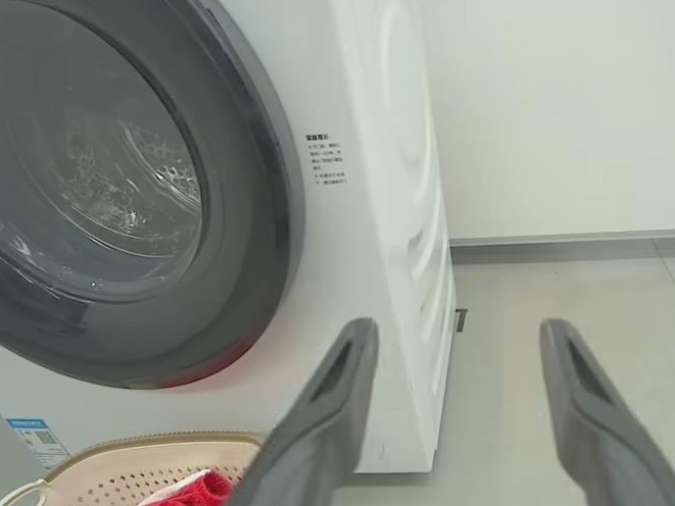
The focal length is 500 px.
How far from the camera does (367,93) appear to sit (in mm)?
477

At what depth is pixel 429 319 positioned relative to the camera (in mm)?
691

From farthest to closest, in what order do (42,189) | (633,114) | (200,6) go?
(633,114), (42,189), (200,6)

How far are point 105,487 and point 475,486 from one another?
0.469 meters

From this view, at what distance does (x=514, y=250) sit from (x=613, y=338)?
44.6 centimetres

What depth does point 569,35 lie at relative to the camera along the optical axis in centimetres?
87.9

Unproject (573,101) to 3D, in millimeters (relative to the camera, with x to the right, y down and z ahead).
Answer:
(443, -292, 922)

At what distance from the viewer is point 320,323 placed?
55.3 centimetres

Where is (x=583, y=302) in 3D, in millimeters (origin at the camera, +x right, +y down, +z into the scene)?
(496, 94, 940)

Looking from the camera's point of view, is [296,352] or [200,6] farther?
[296,352]

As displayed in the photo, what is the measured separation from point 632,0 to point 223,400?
90.7cm

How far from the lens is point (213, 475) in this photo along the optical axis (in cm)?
61.6

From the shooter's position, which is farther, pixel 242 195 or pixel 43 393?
pixel 43 393

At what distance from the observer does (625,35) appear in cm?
84.7

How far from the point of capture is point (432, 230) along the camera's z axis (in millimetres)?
789

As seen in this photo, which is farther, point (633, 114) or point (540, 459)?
point (633, 114)

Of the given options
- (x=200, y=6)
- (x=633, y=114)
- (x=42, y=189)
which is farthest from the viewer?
(x=633, y=114)

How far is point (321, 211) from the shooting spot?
499 mm

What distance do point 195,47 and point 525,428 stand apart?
24.02 inches

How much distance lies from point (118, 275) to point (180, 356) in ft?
0.392

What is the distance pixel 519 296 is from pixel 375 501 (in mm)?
574

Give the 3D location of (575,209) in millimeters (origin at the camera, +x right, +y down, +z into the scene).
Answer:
(499, -99, 1004)

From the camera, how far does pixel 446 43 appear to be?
95.2 centimetres
